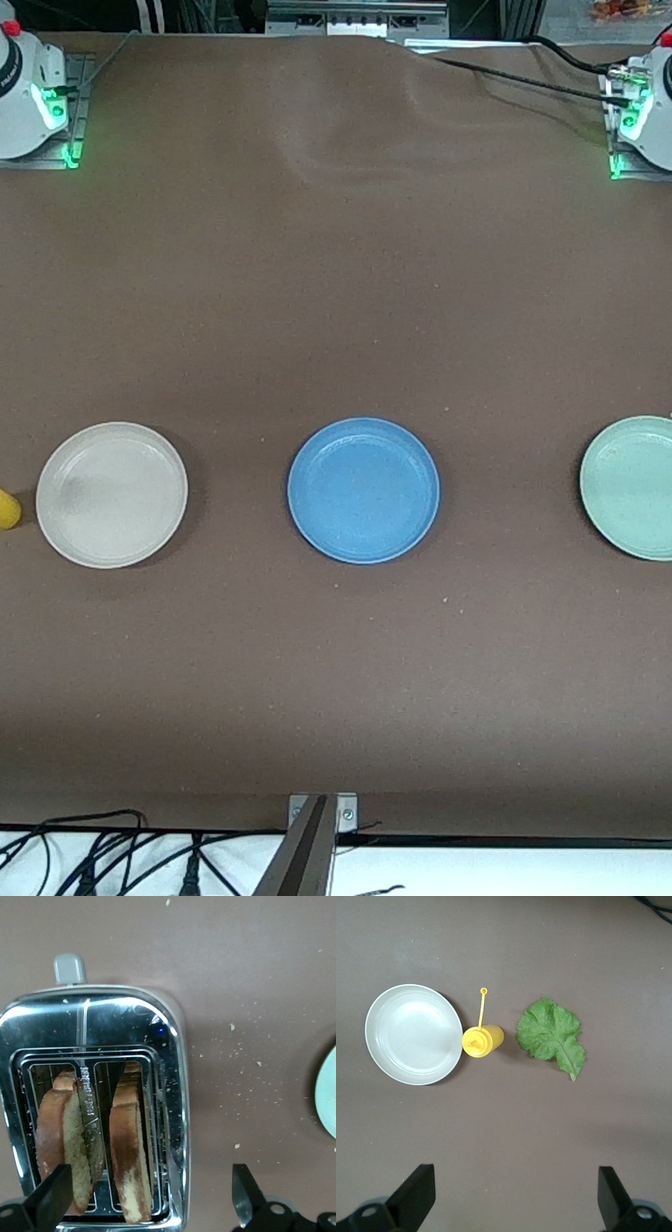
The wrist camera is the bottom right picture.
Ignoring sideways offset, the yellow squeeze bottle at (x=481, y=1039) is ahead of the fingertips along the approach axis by 262 mm.
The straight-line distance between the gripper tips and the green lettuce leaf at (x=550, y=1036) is 407 mm.
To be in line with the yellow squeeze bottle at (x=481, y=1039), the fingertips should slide 70 mm left.
